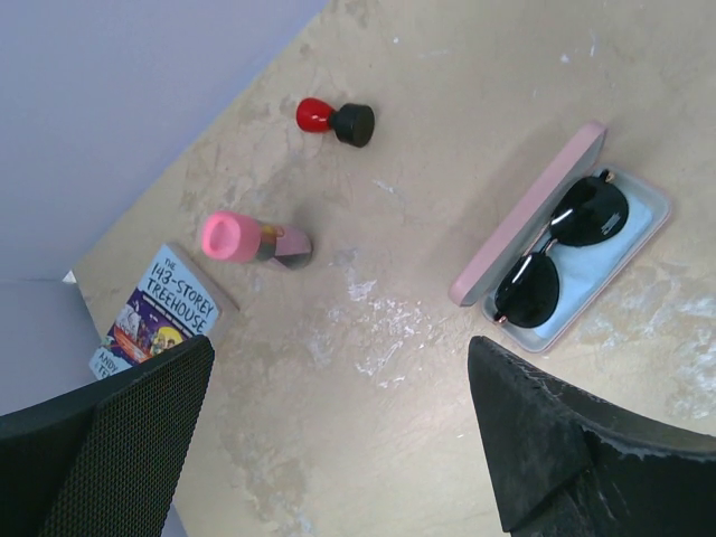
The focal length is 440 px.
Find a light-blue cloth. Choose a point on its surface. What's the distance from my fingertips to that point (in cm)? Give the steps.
Where the fingertips would meet: pixel (339, 345), depth ≈ 14.8 cm
Light-blue cloth: pixel (585, 267), depth ≈ 36.2 cm
Ahead = object depth − fingertip depth = 36.2 − 14.8 = 21.4 cm
Right of the fingertips ≈ 19.4 cm
Down from the fingertips ≈ -2.9 cm
Total distance = √(ahead² + right² + down²) = √(21.4² + 19.4² + (-2.9)²) = 29.0 cm
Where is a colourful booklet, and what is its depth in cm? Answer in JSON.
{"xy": [175, 304], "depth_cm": 50.8}
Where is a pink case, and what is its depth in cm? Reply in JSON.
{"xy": [473, 288], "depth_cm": 31.9}
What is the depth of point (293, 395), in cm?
46.3
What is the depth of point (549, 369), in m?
0.369
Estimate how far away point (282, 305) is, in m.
0.474
